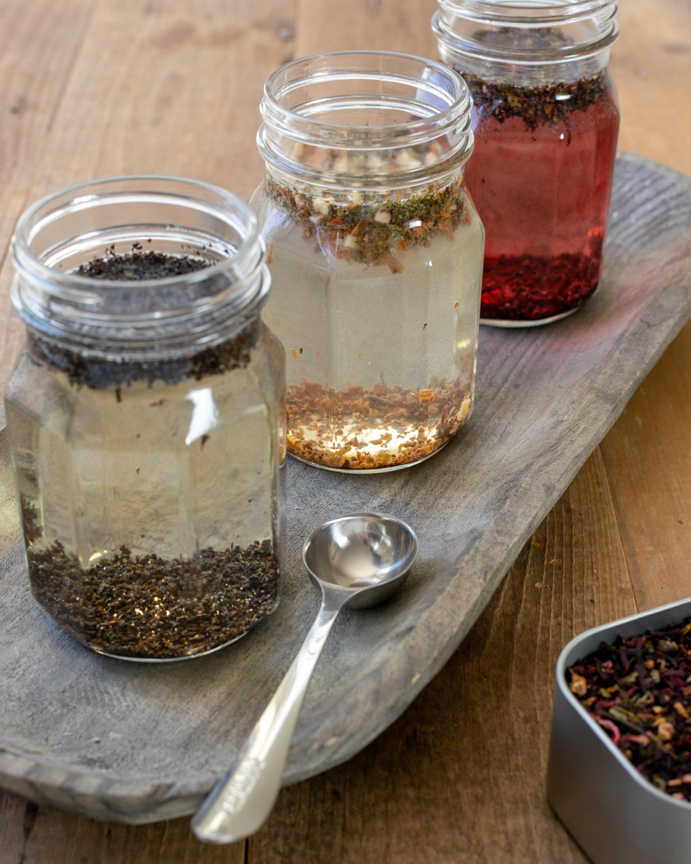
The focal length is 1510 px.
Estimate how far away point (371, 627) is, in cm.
46.8
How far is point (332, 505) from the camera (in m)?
0.521
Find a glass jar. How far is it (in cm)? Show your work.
Location: (371, 255)
Edges: (364, 51), (381, 469)
Size in the image = √((381 - 364)² + (469 - 51)²) = 418 px
True size ≈ 14.1 cm
Distance = focal length × true size / size in the image = 1510 × 14.1 / 418 = 50.9 cm
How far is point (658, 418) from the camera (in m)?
0.606
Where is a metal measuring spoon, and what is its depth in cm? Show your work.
Location: (342, 580)
Edges: (215, 842), (381, 513)
Size in the image = √((381 - 215)² + (842 - 513)²) = 369 px
True size ≈ 11.0 cm
Distance = focal length × true size / size in the image = 1510 × 11.0 / 369 = 45.0 cm
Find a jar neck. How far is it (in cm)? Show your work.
Location: (138, 301)
Edges: (16, 272), (265, 267)
Size in the image = √((265 - 16)² + (272 - 267)²) = 249 px
True size ≈ 7.1 cm
Distance = focal length × true size / size in the image = 1510 × 7.1 / 249 = 43.1 cm
